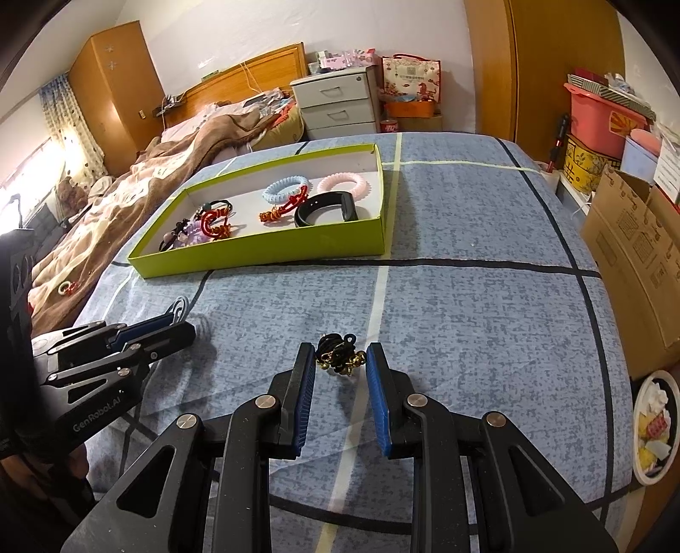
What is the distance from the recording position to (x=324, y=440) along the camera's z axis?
0.379ft

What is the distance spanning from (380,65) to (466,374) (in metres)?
1.67

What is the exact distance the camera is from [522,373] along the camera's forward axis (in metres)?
0.11

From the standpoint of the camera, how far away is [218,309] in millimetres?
187

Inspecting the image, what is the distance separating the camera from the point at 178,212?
308 mm

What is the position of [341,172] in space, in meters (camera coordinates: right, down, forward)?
(0.003, -0.133, 0.287)

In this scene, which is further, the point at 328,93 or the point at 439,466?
the point at 328,93

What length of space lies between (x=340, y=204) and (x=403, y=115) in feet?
4.66

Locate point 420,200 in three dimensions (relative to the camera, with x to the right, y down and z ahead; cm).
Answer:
(7.7, -7.9, 22.6)

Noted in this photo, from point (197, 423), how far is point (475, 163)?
1.109ft

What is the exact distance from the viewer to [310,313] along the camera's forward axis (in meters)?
0.17

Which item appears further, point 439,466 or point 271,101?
point 271,101

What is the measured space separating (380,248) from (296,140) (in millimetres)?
1280

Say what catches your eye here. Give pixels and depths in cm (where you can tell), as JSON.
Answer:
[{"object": "lime-green tray", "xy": [264, 251], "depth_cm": 19.6}, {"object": "plate", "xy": [657, 425]}, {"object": "brown blanket", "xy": [140, 187], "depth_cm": 85.9}]

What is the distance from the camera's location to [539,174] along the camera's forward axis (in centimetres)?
22.5

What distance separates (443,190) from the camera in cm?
23.0

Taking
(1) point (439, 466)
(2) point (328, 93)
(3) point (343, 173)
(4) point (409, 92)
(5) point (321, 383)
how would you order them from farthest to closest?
(4) point (409, 92)
(2) point (328, 93)
(3) point (343, 173)
(5) point (321, 383)
(1) point (439, 466)

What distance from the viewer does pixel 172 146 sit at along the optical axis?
1.33m
